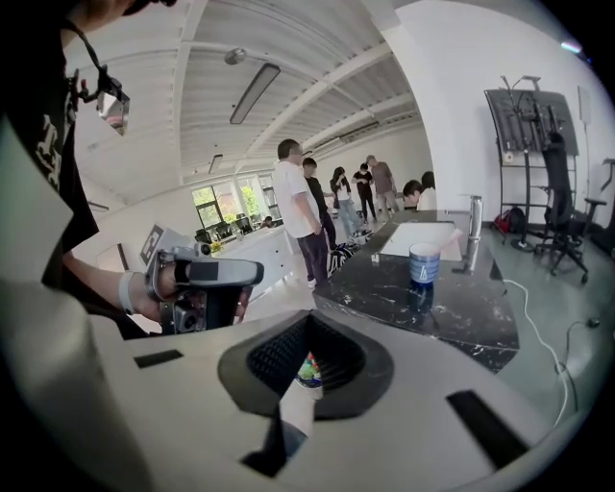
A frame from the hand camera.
distance camera the cup at (x=424, y=262)
[metres] A rough figure will do. Leave out the unit. Answer: 0.3
does the spot at pixel (x=339, y=250) exceed 4 m in distance from the camera
(Y/N) Answer: N
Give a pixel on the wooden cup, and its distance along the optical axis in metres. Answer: not in this picture
Say how far the spot at pixel (x=186, y=201) is from the spot at pixel (x=328, y=114). [metres] A rough figure will do. Leave out the unit. Answer: 5.0
